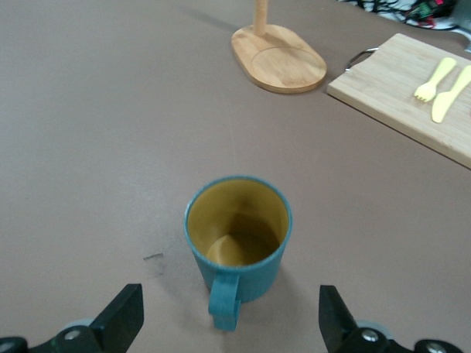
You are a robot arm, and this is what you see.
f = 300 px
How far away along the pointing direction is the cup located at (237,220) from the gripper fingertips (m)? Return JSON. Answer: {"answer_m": 0.139}
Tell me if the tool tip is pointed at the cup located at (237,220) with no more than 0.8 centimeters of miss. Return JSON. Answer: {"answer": false}
